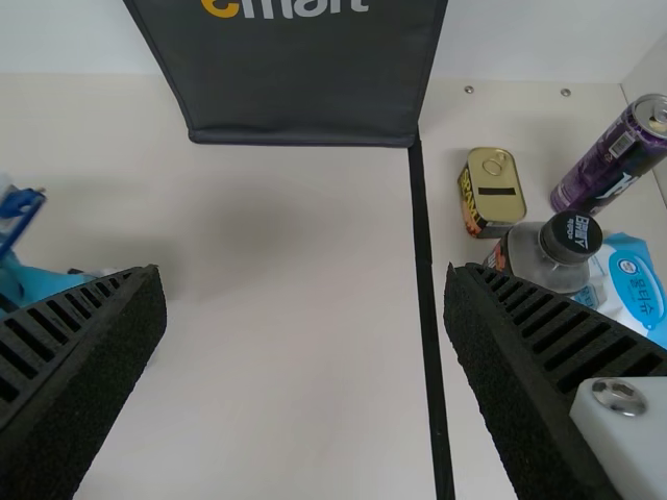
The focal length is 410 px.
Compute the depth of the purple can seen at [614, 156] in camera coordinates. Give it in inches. Approximately 16.2 in.
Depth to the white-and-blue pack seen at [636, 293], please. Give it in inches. Approximately 16.1 in.
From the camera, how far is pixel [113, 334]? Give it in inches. Approximately 3.4 in.
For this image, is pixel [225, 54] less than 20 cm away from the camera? Nope.
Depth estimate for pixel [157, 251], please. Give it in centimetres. Approximately 47.8 cm.
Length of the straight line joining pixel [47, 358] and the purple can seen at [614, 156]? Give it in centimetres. Approximately 48.9 cm.
